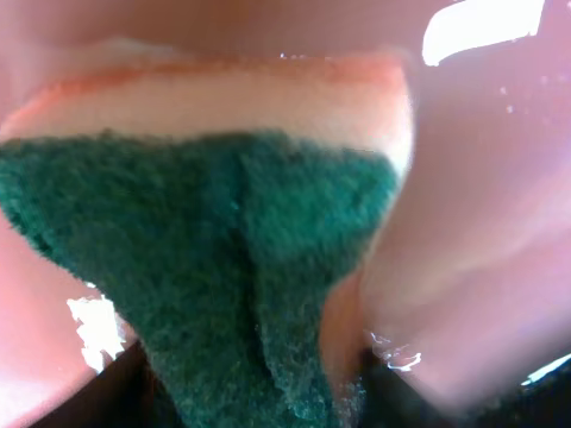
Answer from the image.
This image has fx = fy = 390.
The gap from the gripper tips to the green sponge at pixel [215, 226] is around 49 millimeters.
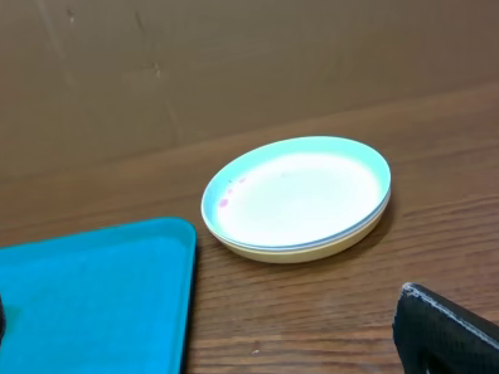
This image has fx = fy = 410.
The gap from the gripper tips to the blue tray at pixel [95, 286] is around 336 millimeters.
